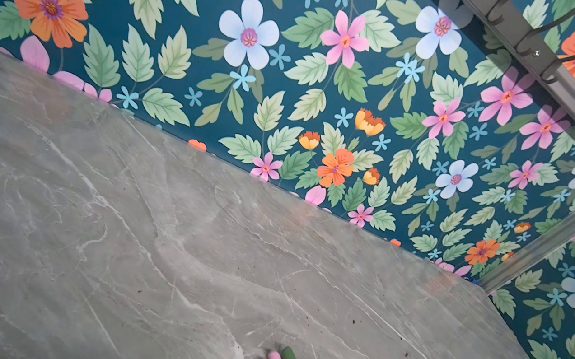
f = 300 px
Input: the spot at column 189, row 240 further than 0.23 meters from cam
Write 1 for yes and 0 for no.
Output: 1
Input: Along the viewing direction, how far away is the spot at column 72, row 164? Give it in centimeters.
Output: 34.7 centimeters.
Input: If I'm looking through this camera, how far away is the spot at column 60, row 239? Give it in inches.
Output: 10.8 inches.
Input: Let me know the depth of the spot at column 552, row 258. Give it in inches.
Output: 30.0 inches.
